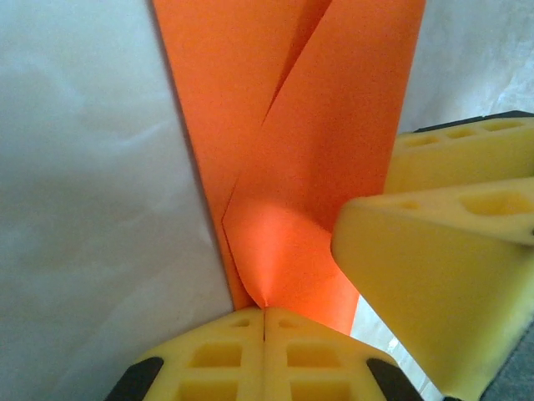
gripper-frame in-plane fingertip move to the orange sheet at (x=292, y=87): Right: 0.3 inches and up: 2.5 inches.
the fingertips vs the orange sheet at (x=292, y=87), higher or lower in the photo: Lower.
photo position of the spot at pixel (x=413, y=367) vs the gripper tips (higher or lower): Lower.
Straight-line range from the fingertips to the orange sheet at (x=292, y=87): 2.5 inches.
